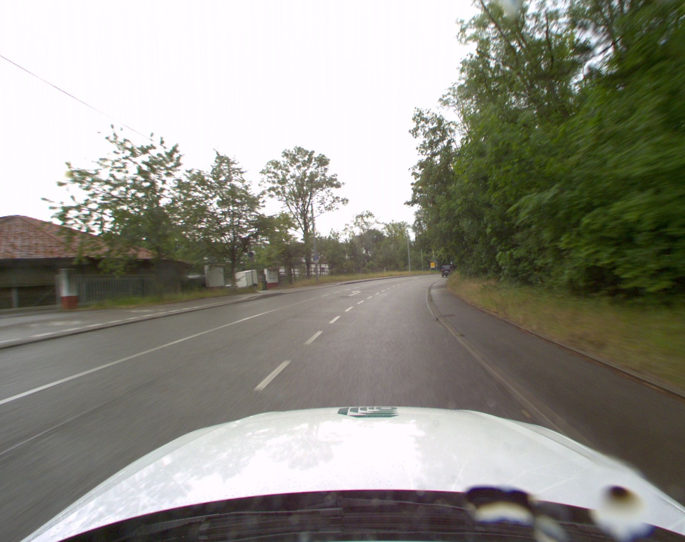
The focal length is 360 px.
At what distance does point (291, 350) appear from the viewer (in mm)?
6957

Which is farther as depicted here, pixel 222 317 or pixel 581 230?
pixel 222 317

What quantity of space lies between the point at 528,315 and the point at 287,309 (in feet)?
28.4

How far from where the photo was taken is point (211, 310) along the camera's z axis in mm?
13925

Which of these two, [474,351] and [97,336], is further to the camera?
[97,336]

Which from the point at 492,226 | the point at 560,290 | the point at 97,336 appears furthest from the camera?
the point at 492,226

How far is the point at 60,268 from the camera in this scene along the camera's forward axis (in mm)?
20149

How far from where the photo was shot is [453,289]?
1968 centimetres

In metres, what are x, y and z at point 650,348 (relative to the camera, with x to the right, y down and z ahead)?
(4.05, 1.00, 4.54)

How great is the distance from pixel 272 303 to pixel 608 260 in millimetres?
13174

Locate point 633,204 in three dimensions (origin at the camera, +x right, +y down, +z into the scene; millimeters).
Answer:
(4112, -918, 4878)

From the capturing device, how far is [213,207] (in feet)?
79.9

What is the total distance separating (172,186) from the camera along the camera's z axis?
17.6 meters

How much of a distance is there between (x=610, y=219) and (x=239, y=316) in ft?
33.8

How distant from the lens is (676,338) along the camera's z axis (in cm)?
452

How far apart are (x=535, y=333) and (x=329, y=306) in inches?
365

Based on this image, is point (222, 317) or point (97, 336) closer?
point (97, 336)

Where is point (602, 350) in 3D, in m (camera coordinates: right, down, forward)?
(3.66, 1.09, 4.90)

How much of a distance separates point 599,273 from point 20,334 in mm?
13199

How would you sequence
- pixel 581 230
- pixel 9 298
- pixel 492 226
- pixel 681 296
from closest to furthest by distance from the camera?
pixel 681 296 → pixel 581 230 → pixel 492 226 → pixel 9 298

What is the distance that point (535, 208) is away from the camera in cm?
831

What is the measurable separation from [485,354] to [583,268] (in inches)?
147

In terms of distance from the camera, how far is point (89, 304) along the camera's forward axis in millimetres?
17426
